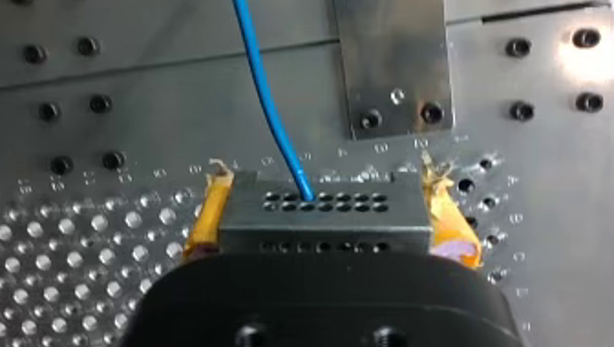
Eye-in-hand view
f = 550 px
depth of the surface at (110,139) - 30.3 cm
sensor-to-grey connector at (320,216) distance - 11.0 cm
the surface at (408,66) distance from viewpoint - 27.4 cm
the surface at (426,15) z-depth - 26.9 cm
Euclidean distance the grey connector at (320,216) to the surface at (523,251) - 22.3 cm
